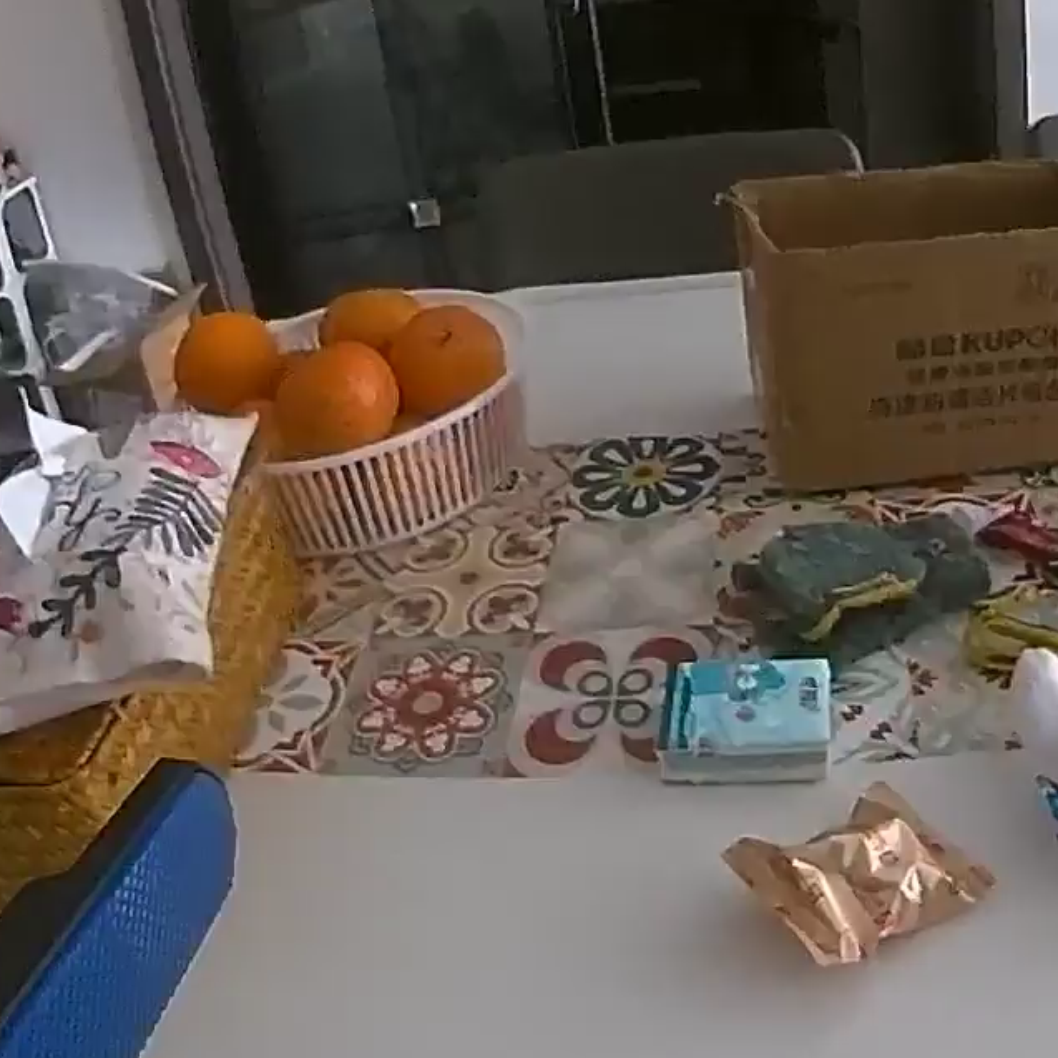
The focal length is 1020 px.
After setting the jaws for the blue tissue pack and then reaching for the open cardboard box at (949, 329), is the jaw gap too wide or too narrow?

too narrow

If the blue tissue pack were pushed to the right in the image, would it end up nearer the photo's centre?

no

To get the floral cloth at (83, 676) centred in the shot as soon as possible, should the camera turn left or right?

left

